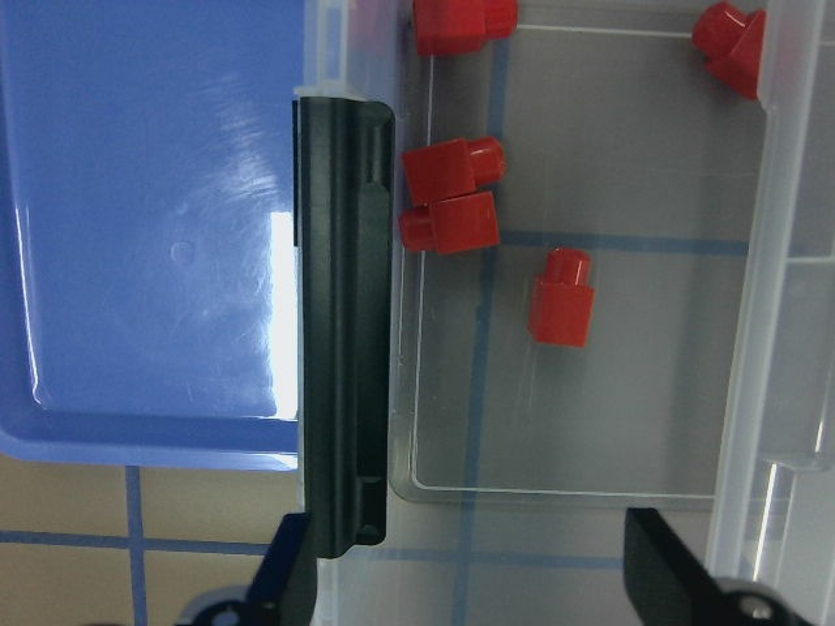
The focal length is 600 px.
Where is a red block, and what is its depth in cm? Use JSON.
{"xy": [564, 296], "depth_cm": 34.6}
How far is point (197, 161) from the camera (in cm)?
36.7
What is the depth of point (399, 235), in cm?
35.0
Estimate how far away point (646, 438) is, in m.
0.41
